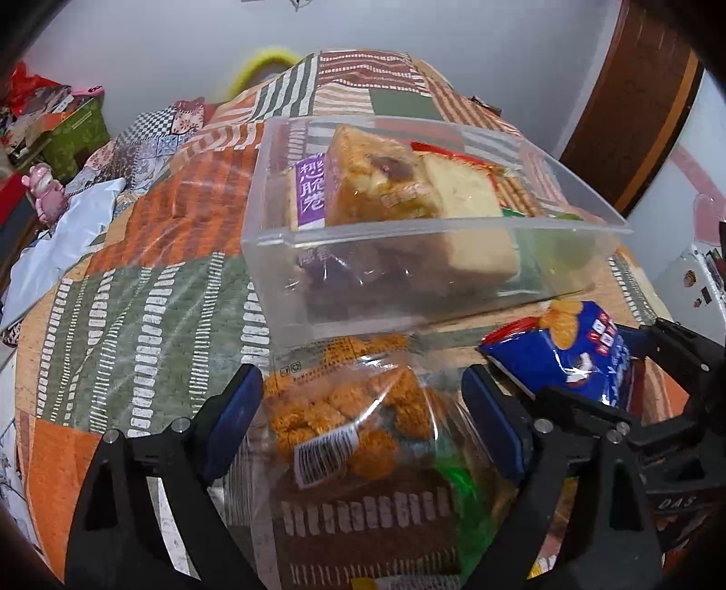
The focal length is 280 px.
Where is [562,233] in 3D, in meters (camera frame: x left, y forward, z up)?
(-0.102, 0.114, 0.031)

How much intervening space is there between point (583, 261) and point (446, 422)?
0.144 meters

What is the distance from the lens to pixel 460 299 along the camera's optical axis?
0.145 metres

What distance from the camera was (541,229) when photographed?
107 mm

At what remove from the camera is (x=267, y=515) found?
3.55 inches

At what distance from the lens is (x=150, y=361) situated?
4.78 inches

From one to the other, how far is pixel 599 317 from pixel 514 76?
1.903 metres

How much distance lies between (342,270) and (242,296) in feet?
0.283

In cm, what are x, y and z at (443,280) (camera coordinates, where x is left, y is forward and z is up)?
(-3.6, 12.4, 0.6)

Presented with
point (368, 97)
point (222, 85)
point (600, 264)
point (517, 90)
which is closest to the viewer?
point (600, 264)

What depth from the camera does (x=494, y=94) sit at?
4.223ft

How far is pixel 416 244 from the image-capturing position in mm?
98

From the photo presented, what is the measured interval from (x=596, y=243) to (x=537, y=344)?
0.087 metres

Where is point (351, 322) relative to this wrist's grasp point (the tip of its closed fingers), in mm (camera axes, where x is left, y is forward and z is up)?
(6, 6, 20)

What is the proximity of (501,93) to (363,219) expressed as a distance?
6.295 feet

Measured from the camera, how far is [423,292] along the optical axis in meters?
0.129

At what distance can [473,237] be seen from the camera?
102 millimetres

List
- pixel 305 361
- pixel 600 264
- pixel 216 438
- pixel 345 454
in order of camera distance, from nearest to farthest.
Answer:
1. pixel 216 438
2. pixel 345 454
3. pixel 305 361
4. pixel 600 264

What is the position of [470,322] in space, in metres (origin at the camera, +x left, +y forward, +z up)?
(-0.063, 0.157, -0.018)

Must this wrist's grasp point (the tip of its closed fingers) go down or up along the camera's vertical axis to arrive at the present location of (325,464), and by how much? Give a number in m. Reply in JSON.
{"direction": "down", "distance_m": 0.036}

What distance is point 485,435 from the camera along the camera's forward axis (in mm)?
83

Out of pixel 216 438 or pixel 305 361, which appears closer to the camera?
pixel 216 438

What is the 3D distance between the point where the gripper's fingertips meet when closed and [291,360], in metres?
0.036

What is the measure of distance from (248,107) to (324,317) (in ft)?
1.406

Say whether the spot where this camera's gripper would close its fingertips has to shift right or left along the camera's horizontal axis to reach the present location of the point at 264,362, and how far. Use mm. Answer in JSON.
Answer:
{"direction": "left", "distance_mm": 52}

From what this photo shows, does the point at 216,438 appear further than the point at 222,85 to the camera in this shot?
No
